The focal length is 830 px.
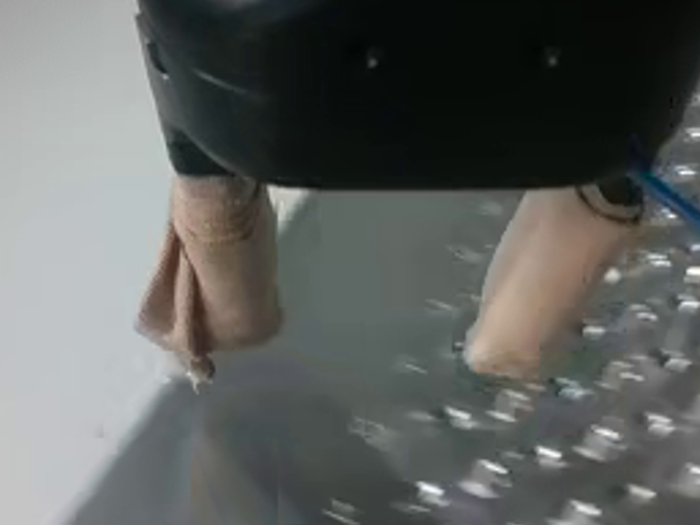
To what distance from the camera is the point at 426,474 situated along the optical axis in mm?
177

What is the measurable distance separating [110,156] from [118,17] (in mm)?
74

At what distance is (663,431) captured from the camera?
0.615ft

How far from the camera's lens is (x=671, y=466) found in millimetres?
182

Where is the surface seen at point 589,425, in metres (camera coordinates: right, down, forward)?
(0.054, 0.037, 0.188)

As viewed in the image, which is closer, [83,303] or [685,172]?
[83,303]

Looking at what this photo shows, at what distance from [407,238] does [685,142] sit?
9.9 centimetres

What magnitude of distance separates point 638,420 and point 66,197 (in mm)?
160

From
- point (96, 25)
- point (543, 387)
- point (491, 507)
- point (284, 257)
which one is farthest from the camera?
point (96, 25)

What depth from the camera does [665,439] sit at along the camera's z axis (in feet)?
0.611

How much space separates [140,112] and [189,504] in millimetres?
133

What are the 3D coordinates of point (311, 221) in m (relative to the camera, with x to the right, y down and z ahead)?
(-0.010, -0.011, 0.227)

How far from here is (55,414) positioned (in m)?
0.184

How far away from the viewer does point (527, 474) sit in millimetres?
179

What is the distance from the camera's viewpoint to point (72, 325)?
7.90 inches

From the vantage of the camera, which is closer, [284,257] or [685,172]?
[284,257]

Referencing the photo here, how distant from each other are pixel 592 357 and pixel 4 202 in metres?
0.161

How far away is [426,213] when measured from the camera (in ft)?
0.757

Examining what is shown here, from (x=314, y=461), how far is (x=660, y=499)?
0.242ft

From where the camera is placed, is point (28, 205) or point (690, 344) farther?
point (28, 205)

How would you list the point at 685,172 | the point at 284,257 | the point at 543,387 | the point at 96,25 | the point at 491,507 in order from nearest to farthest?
the point at 491,507 → the point at 543,387 → the point at 284,257 → the point at 685,172 → the point at 96,25

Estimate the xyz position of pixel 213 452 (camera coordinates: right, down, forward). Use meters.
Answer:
(-0.029, 0.041, 0.178)

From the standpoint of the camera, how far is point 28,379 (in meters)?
0.190
